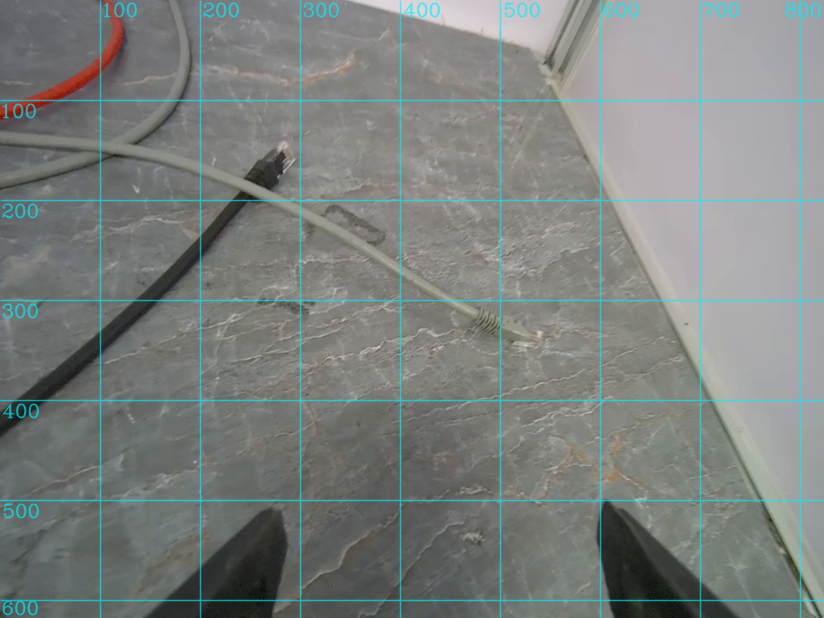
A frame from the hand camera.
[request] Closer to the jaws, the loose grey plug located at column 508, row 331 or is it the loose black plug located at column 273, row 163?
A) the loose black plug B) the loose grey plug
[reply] B
